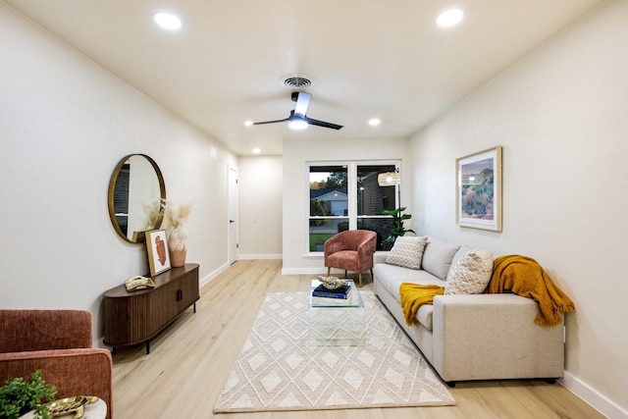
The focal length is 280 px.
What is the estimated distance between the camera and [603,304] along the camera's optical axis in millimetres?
1778

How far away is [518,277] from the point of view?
212 centimetres

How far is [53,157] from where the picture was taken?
2.08 meters

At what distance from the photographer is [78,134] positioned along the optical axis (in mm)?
2287

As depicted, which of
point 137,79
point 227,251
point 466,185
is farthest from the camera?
point 227,251

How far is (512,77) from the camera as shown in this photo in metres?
2.53

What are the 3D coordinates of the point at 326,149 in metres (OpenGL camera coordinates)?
(0.23, 1.13, -5.33)

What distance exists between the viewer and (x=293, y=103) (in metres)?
3.41

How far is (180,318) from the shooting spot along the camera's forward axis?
335 centimetres

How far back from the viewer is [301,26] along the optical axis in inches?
77.6

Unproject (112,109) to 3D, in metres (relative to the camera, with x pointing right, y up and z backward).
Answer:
(-1.89, 0.94, -2.64)

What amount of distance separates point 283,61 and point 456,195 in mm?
2574

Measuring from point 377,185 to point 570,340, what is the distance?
368cm

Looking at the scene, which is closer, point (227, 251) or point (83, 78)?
point (83, 78)

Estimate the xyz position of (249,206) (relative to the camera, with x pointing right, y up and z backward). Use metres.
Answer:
(-1.58, 0.07, -6.92)

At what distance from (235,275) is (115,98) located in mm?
3550

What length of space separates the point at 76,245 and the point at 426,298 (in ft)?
9.52

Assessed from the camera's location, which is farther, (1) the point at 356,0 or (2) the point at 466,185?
(2) the point at 466,185

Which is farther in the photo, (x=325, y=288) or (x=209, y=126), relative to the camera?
(x=209, y=126)

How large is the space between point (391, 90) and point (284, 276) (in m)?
3.60

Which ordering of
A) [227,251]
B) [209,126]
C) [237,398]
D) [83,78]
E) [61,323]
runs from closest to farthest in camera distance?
[61,323] → [237,398] → [83,78] → [209,126] → [227,251]

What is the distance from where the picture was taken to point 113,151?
266 cm

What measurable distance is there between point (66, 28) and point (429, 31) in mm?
2574
